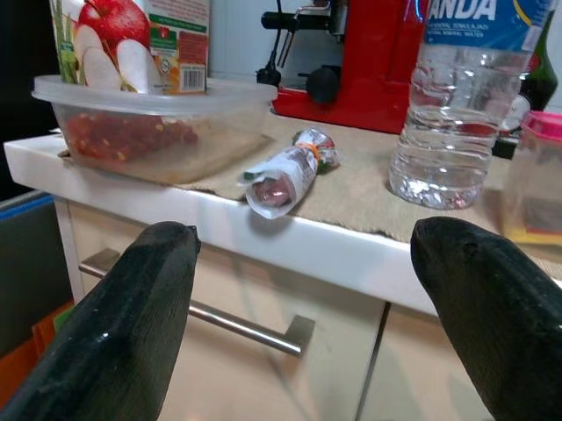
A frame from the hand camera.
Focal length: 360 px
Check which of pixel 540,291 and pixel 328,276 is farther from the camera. Farther: pixel 328,276
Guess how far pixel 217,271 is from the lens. It's about 25.0 cm away.
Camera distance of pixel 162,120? It's roughly 21.4 cm from the lens.
